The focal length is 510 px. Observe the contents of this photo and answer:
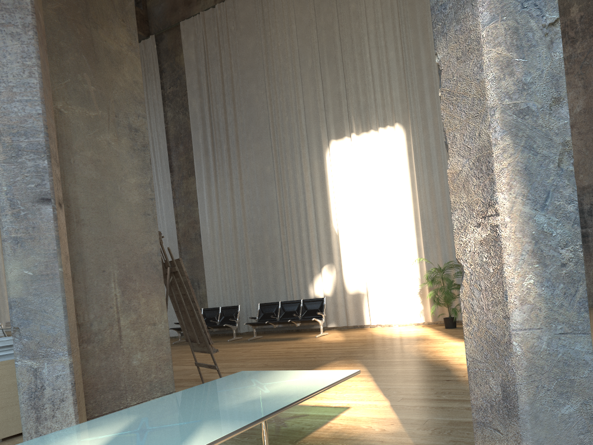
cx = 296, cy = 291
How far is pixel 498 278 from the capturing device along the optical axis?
1.76 meters

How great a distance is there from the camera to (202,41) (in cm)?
1356

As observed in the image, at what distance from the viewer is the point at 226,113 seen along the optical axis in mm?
13390

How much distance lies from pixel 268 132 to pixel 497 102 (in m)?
11.6

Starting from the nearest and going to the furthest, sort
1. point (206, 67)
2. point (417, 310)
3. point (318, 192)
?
point (417, 310)
point (318, 192)
point (206, 67)

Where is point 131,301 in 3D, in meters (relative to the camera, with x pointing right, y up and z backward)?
(-1.50, -0.09, -4.61)

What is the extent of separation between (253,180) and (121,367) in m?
9.30

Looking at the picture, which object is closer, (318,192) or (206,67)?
(318,192)

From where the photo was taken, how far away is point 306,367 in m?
7.02

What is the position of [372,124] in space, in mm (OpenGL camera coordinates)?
(1700, 3728, -11362)

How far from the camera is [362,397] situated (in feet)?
16.0

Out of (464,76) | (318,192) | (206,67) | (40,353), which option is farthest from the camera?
(206,67)

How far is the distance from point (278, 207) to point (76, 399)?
9.89 m

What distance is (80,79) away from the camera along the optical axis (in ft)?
14.2

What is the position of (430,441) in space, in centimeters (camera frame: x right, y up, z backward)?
(89, -100, -338)

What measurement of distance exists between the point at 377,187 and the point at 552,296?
9.94 m

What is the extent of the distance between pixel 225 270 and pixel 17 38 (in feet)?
34.8

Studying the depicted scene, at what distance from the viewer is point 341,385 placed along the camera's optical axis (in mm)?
5541

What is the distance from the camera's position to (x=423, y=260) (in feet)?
36.0

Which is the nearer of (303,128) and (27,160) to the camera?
(27,160)

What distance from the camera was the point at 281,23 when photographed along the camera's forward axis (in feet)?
40.6

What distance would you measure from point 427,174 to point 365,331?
361cm

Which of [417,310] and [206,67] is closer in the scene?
[417,310]
